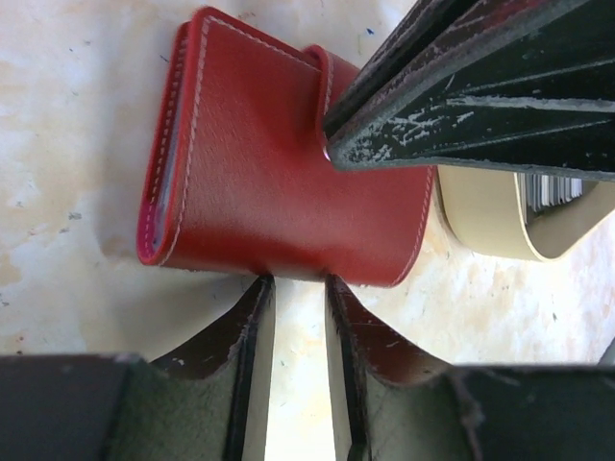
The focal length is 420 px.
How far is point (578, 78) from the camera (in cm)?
8.6
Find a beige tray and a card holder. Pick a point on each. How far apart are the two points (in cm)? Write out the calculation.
Beige tray: at (479, 191), depth ≈ 18.8 cm
Card holder: at (251, 210), depth ≈ 12.3 cm
Offset across the image ≈ 9.7 cm
Depth offset = 18.8 − 12.3 = 6.5 cm
Total distance = √(offset across the image² + depth offset²) = √(9.7² + 6.5²) = 11.7 cm
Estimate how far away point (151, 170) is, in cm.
12.3
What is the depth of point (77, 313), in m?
0.12
